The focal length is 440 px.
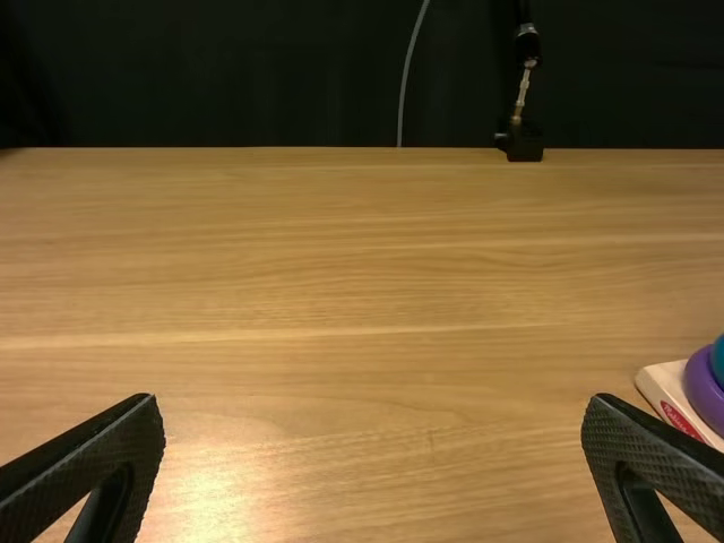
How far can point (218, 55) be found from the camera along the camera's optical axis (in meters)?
0.573

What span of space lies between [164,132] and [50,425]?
480mm

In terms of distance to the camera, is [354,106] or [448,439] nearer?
[448,439]

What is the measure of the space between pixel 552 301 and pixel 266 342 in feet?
0.734

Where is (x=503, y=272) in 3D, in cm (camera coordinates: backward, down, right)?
(-38.1, 0.2, 11.9)

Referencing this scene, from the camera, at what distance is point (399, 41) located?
0.585 meters

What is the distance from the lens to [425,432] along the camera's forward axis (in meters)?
0.253

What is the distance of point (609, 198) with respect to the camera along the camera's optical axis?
50.5 cm

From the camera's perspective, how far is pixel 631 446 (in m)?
0.068

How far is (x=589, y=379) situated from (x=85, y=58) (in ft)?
2.203

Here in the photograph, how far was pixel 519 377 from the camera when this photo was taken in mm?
288

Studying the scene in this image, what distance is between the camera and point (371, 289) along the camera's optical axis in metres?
0.358

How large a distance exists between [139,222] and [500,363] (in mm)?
352

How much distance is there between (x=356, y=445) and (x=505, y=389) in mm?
102

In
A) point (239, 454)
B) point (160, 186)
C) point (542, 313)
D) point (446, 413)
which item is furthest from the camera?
point (160, 186)

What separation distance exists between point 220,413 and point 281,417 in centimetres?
3.6

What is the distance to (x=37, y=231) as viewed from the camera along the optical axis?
408 millimetres

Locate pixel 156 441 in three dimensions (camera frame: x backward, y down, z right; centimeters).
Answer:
(-8.0, 3.1, -3.8)

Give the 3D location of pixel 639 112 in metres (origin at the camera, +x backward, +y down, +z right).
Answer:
(-0.691, -0.247, 0.432)

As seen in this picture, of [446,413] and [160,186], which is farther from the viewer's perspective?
[160,186]

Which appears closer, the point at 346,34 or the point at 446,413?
the point at 446,413

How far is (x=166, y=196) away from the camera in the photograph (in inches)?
18.51

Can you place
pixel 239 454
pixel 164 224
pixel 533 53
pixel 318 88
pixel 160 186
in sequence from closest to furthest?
pixel 239 454 → pixel 164 224 → pixel 160 186 → pixel 533 53 → pixel 318 88
